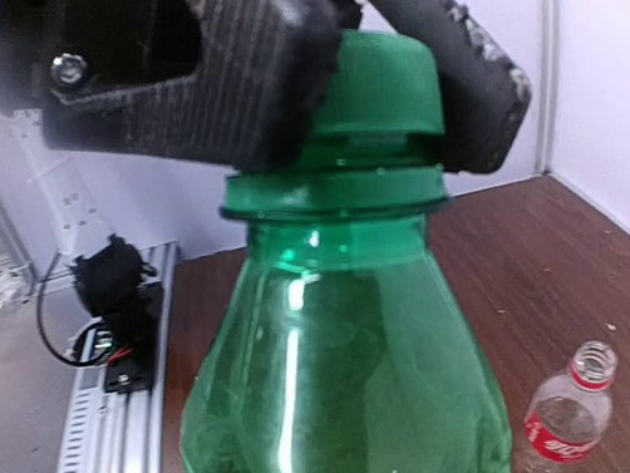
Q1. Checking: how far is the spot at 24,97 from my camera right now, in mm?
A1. 85 millimeters

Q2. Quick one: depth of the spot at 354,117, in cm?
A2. 5.3 centimeters

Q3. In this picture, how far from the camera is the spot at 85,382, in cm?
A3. 46.8 centimeters

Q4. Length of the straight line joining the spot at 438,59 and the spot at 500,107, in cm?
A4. 1.4 centimeters

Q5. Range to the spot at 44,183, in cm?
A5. 38.1 centimeters

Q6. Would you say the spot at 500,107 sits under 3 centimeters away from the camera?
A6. no

